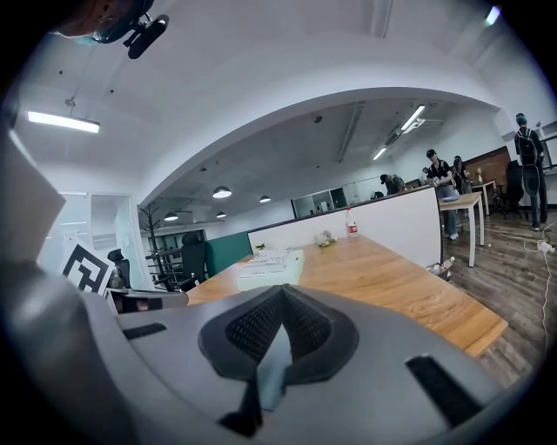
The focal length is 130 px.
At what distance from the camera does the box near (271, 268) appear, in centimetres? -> 47.1 centimetres
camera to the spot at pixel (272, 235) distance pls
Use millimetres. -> 1116 millimetres
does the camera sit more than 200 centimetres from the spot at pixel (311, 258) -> no
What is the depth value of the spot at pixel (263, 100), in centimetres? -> 117.2 centimetres
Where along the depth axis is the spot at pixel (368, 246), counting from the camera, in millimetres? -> 627 millimetres
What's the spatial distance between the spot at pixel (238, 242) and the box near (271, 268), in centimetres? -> 89.8 centimetres
